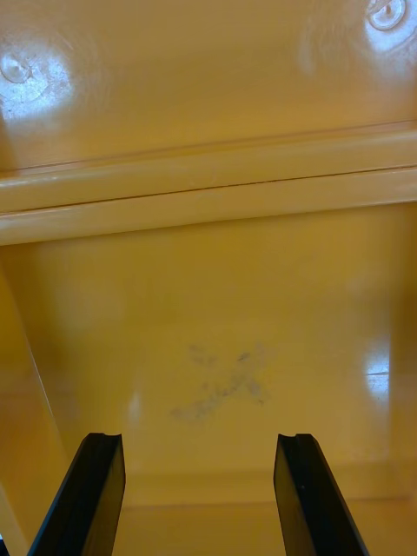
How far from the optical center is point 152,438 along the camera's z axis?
0.928 ft

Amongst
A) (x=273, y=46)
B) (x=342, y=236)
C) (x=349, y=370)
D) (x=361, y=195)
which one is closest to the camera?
(x=361, y=195)

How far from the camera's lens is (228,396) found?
26.5 cm

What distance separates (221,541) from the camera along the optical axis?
0.28m

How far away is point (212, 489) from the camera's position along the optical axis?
0.30 m

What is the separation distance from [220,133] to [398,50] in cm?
10.4

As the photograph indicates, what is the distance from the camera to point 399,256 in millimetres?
223

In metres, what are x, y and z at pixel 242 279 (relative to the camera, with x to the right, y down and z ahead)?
(0.028, 0.001, 0.232)

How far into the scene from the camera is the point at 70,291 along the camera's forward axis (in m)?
0.24

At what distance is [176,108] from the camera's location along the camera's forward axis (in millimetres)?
198

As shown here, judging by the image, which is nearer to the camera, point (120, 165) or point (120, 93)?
point (120, 165)

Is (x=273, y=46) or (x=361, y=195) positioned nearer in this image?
(x=361, y=195)

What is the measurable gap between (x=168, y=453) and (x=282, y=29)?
31.0cm

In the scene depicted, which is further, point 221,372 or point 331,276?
point 221,372

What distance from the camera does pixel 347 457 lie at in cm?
28.2

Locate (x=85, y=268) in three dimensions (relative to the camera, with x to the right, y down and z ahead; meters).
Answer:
(-0.079, -0.006, 0.235)

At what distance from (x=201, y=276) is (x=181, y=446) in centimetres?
15.2

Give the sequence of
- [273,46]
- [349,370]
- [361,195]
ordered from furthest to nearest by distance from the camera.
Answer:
[349,370], [273,46], [361,195]

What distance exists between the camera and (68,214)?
0.16m

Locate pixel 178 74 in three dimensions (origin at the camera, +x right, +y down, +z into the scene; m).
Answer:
(-0.013, -0.115, 0.192)

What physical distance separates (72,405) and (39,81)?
0.756 feet

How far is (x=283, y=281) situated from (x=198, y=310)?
62 mm

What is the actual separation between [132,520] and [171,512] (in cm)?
3.5
